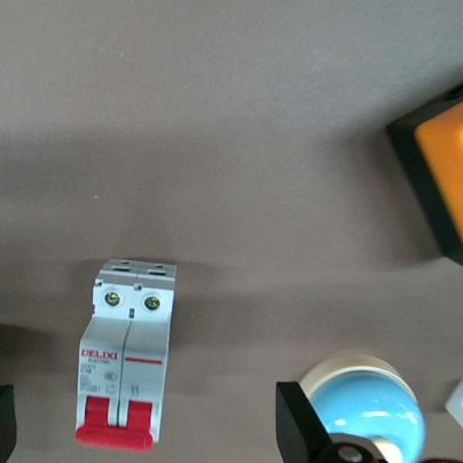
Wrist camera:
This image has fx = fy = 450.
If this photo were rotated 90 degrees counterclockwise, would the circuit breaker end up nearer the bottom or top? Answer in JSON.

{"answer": "bottom"}

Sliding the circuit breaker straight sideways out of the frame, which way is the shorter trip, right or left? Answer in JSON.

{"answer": "left"}

